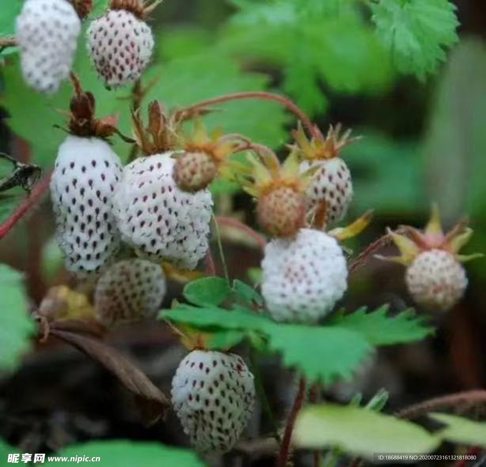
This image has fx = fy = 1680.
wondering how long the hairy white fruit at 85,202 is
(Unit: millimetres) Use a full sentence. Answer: The length of the hairy white fruit at 85,202 is about 21 millimetres.
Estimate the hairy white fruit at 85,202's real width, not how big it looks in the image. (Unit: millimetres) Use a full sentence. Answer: The span of the hairy white fruit at 85,202 from edge to edge is 9 millimetres.
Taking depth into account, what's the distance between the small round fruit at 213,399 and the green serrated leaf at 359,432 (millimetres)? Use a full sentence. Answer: A string stretched from the small round fruit at 213,399 to the green serrated leaf at 359,432 would measure 37 millimetres.
